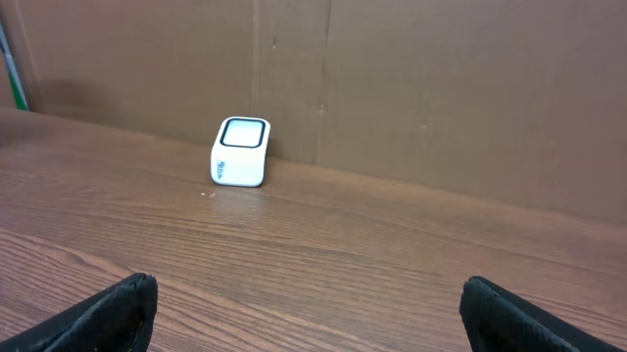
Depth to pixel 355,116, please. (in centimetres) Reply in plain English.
The distance from the camera to pixel 355,116 is 59.2 cm.
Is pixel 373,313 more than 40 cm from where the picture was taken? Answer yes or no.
No.
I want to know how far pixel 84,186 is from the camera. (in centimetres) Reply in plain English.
The distance between the lens and pixel 84,186 is 50.1 cm.
